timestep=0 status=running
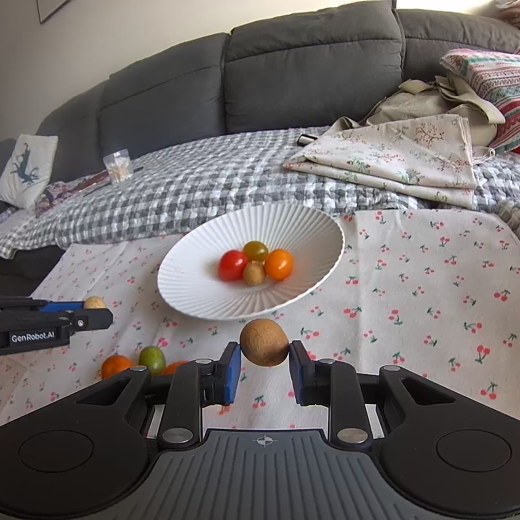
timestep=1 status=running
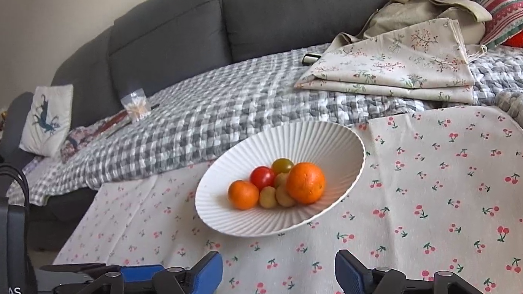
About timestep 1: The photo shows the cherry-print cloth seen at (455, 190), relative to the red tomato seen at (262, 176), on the right.
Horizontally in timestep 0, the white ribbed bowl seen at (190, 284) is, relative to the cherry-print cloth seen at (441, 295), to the left.
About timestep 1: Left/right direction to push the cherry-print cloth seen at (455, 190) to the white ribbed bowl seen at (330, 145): left.
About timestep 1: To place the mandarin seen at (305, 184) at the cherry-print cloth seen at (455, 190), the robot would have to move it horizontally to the right in the image.
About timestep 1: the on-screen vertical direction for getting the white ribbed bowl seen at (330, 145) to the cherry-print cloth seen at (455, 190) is down
